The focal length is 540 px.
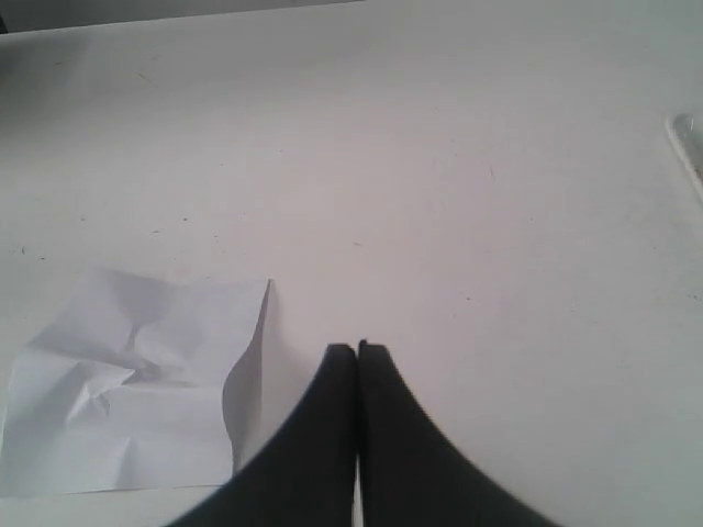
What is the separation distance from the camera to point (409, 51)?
56.0cm

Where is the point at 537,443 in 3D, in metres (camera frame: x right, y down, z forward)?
(0.083, 0.090, 0.241)

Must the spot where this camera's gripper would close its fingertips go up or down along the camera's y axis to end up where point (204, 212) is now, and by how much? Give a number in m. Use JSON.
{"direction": "up", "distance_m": 0.050}

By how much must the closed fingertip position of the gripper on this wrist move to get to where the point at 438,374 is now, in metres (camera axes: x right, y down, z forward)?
(0.043, 0.035, 0.149)

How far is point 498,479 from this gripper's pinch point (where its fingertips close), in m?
0.146

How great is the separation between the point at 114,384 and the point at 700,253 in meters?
0.330

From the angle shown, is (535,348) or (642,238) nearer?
(535,348)

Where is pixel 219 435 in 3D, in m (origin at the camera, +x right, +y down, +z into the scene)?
(-0.058, 0.087, 0.242)

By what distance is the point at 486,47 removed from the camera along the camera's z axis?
55.4 centimetres

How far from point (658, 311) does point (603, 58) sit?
0.322 metres

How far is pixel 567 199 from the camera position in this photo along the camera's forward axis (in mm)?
365

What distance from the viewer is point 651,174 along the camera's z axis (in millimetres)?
382

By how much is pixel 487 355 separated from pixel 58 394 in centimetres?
20.7

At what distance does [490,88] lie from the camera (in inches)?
19.28

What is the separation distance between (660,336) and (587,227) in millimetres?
86

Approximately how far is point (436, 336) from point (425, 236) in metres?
0.079

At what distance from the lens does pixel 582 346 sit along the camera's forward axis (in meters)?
0.277

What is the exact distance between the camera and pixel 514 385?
0.861ft

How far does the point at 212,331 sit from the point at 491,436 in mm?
151

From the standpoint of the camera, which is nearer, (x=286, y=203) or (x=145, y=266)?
(x=145, y=266)

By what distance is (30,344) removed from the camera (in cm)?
27.3

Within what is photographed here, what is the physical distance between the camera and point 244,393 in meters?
0.265

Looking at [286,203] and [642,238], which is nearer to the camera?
[642,238]

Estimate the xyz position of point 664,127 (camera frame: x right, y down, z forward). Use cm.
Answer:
(24.5, -8.7, 42.6)

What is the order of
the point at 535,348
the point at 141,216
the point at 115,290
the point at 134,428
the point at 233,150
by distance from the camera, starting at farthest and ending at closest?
the point at 233,150, the point at 141,216, the point at 115,290, the point at 535,348, the point at 134,428

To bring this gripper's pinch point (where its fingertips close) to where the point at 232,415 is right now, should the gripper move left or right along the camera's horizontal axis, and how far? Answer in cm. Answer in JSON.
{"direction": "left", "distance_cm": 5.6}

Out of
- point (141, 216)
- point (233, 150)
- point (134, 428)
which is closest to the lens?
point (134, 428)
